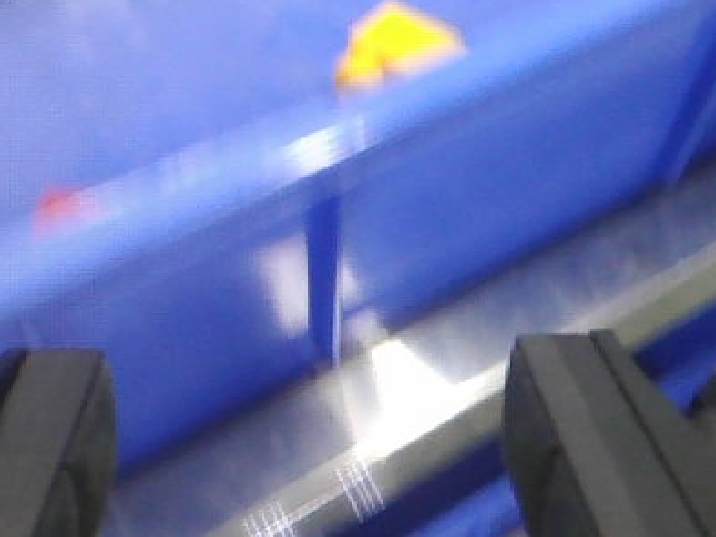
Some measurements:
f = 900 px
[request] At what distance from the camera does the yellow brick appear in meters?
[reply] 0.452
